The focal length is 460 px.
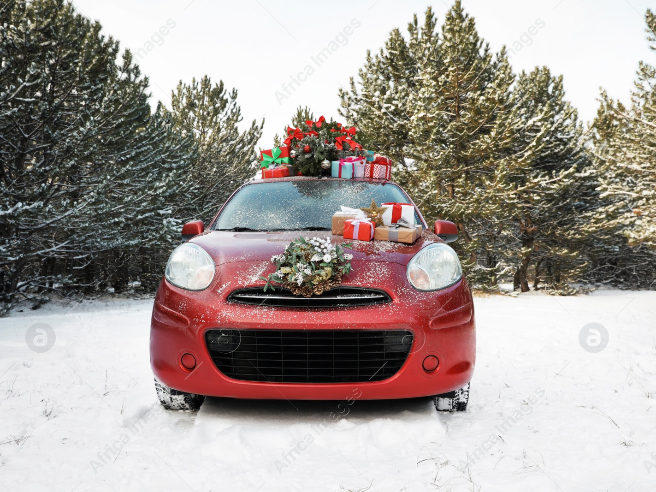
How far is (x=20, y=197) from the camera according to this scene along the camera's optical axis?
989cm

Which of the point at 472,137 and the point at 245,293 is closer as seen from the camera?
the point at 245,293

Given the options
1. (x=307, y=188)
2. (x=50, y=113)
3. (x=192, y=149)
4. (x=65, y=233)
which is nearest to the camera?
(x=307, y=188)

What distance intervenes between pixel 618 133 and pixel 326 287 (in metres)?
18.6

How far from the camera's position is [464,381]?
8.99 ft

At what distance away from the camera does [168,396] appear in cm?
288

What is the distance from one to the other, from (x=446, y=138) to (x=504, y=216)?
341 centimetres

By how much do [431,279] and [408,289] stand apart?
0.20 m

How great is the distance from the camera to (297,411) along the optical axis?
2.92 metres

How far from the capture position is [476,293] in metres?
16.8

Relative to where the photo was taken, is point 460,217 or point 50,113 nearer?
point 50,113

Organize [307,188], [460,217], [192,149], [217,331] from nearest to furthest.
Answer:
[217,331] → [307,188] → [460,217] → [192,149]

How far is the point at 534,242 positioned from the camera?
66.5 ft

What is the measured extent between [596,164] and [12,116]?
20.4 m

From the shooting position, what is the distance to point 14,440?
7.81 ft

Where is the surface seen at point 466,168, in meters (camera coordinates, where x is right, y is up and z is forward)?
(4.59, 2.59, 15.44)

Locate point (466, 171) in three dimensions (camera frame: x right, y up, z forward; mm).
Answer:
(4831, 2602, 16207)

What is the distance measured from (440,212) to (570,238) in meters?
7.72

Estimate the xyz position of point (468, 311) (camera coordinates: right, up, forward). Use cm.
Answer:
(83, -39, 276)

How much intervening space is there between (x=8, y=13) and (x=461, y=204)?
1235 cm

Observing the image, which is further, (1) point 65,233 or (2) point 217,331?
(1) point 65,233

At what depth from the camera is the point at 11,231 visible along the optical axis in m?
9.98

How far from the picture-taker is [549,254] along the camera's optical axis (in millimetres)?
19654
